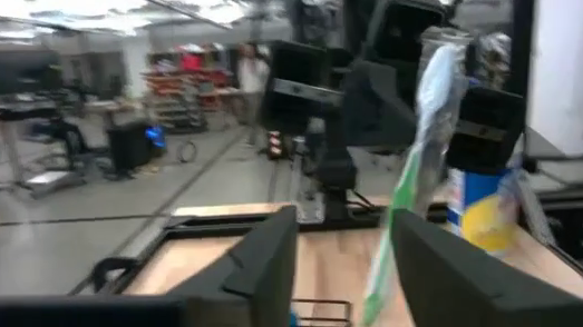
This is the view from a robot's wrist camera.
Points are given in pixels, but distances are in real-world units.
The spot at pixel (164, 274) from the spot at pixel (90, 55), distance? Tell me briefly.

approx 178.2 inches

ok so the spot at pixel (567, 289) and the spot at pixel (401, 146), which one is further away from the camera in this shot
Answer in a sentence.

The spot at pixel (567, 289) is more distant.

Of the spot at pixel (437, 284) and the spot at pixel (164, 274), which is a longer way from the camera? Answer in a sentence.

The farther one is the spot at pixel (164, 274).

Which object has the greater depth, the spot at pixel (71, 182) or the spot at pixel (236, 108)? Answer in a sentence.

The spot at pixel (236, 108) is farther.

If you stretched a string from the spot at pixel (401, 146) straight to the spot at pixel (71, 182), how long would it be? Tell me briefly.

approx 154.5 inches

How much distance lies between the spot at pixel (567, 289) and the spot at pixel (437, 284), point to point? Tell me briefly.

Best guess: 22.8 inches.

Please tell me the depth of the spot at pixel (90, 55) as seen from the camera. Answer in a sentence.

Its depth is about 170.5 inches.

